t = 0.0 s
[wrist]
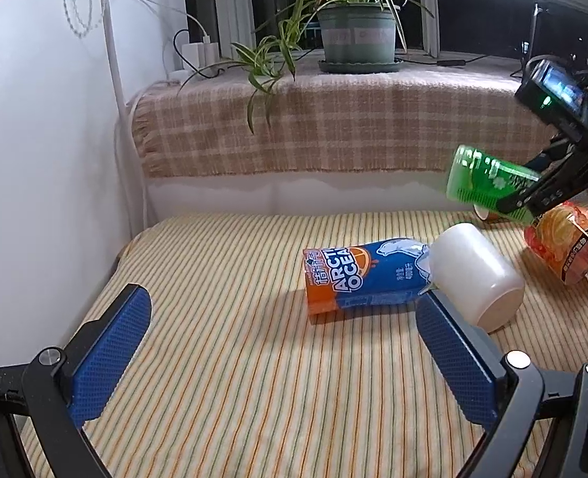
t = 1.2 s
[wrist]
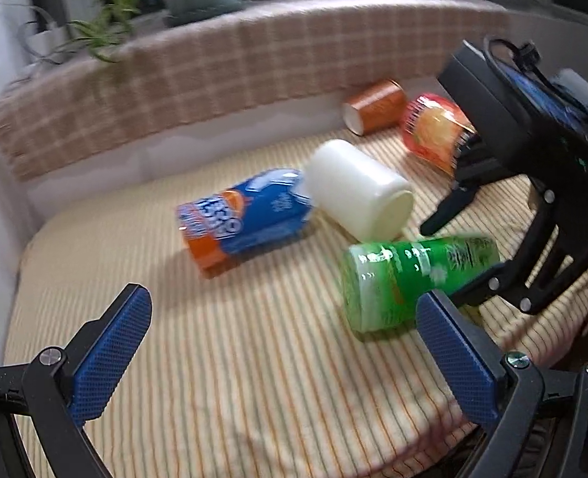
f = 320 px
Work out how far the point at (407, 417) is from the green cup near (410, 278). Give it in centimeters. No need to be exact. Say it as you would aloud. ten centimetres
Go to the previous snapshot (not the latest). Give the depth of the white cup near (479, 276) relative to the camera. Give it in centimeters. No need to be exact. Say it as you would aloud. twenty-five centimetres
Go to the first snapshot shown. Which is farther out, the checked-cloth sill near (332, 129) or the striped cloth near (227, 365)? the checked-cloth sill
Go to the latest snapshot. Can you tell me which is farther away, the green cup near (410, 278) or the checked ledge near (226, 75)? the checked ledge
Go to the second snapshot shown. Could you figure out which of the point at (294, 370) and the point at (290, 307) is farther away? the point at (290, 307)
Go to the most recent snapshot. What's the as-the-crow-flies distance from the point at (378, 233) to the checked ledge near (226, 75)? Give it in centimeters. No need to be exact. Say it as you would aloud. twenty-nine centimetres
